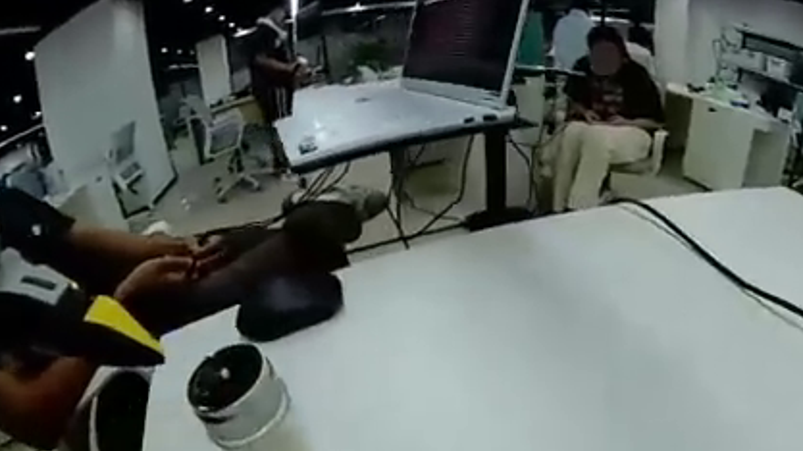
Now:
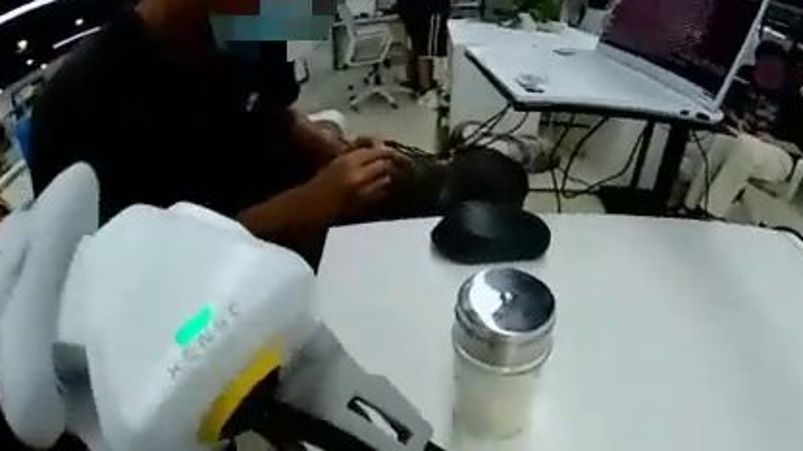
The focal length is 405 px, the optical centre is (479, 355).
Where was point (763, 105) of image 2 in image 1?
[608, 90]
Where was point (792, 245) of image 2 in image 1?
[631, 214]
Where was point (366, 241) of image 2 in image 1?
[189, 343]
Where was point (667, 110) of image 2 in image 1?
[451, 123]
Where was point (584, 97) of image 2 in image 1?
[366, 138]
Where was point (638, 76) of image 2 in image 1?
[431, 98]
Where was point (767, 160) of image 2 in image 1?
[621, 142]
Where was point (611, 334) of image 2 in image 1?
[411, 370]
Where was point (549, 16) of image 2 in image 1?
[391, 62]
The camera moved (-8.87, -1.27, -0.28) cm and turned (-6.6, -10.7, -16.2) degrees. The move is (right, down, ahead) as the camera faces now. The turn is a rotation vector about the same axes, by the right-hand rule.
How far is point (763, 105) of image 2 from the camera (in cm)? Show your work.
Match in image 1: (608, 90)
Lens distortion: too large to triangulate
Depth ≈ 135.2 cm
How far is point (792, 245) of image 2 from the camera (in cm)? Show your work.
Match in image 1: (631, 214)
Lens distortion: too large to triangulate
Depth ≈ 41.1 cm
